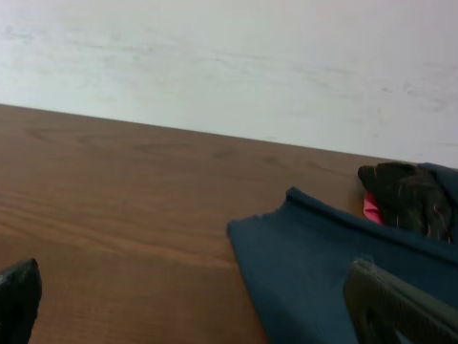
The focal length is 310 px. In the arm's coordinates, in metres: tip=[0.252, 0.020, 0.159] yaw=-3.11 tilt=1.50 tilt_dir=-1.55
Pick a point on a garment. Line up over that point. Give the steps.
Garment: at (415, 206)
Spot straight below the gripper: below the image
Error right in the image ≈ 0.289 m
Error up in the image ≈ 0.250 m
Image right, in the arm's axes = (cos(yaw), sin(yaw)) = (cos(-3.11), sin(-3.11)) = (-1.000, -0.032)
Image up, in the arm's axes = (-sin(yaw), cos(yaw)) = (0.032, -1.000)
Move = error right × image right + error up × image up = 0.289 × (-1.000, -0.032) + 0.250 × (0.032, -1.000) = (-0.281, -0.259) m
Goal = tip + move = (0.252, 0.020) + (-0.281, -0.259) = (-0.029, -0.239) m
Length of the move = √((-0.281)² + (-0.259)²) = 0.382 m
Lined up before moving (within 0.02 m)? 0.382 ≥ 0.02, so no
